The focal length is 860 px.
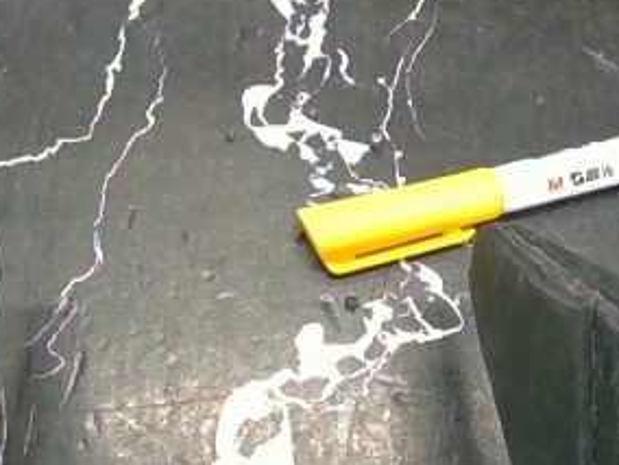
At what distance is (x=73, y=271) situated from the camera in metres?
0.181

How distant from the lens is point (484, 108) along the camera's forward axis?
0.199 m

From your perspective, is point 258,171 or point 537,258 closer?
point 537,258

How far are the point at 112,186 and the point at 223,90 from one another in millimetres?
34

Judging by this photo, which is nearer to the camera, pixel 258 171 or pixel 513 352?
pixel 513 352

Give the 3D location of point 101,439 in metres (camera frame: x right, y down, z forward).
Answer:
(-0.041, 0.040, 0.171)

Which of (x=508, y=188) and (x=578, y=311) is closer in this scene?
(x=578, y=311)

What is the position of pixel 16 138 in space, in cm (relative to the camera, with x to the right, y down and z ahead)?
(-6.7, -2.1, 19.1)

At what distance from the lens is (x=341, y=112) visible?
0.196 metres

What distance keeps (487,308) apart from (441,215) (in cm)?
3.8

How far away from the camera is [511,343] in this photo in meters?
0.134

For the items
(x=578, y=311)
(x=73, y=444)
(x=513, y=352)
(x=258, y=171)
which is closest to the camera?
(x=578, y=311)

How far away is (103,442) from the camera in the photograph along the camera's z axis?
0.171 m

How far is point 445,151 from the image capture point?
0.195 metres

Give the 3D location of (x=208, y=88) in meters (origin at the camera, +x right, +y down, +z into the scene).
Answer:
(-0.024, -0.034, 0.197)

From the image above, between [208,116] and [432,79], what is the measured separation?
2.09 inches

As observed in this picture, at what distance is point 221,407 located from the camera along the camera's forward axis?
17.5 cm

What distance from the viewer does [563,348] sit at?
11.3 centimetres

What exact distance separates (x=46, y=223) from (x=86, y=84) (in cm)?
3.5

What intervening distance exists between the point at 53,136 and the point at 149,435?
0.228 ft

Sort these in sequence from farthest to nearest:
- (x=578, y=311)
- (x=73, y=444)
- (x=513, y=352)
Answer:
1. (x=73, y=444)
2. (x=513, y=352)
3. (x=578, y=311)

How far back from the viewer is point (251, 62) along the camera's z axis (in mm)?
200

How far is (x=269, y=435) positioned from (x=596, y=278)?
8.0cm
